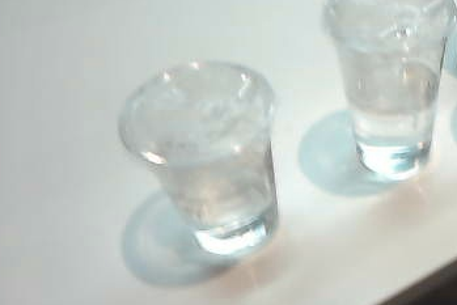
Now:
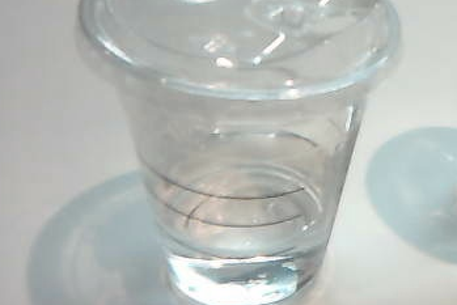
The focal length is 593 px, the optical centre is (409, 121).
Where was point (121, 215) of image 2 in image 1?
[160, 215]
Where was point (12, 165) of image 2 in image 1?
[89, 202]
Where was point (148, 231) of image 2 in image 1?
[178, 220]
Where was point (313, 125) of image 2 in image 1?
[243, 159]
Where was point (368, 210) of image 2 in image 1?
[301, 176]
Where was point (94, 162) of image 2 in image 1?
[135, 188]
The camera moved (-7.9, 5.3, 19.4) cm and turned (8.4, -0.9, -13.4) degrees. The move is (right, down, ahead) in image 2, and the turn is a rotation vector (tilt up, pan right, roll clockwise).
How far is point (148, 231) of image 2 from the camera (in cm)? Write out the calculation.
Match in image 1: (178, 220)
Lens distortion: small
Without the rotation = (178, 220) rotated by (-8.4, 0.9, 13.4) degrees = (155, 253)
Parallax in y = 253 − 231 = 22 px
Pixels from centre = 253 − 121 = 132 px
Depth = (focal length × move down − pixels from centre × move ahead) ÷ parallax = (593 × 5.3 − 132 × 19.4) ÷ 22 = (3142.9 − 2560.8) ÷ 22 = 582.1 ÷ 22 = 26.5 cm
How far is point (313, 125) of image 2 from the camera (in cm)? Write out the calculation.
Match in image 1: (243, 159)
Lens distortion: small
Without the rotation = (243, 159) rotated by (-8.4, 0.9, 13.4) degrees = (236, 207)
Parallax in y = 207 − 125 = 82 px
Pixels from centre = 207 − 121 = 86 px
Depth = (focal length × move down − pixels from centre × move ahead) ÷ parallax = (593 × 5.3 − 86 × 19.4) ÷ 82 = (3142.9 − 1668.4) ÷ 82 = 1474.5 ÷ 82 = 18.0 cm
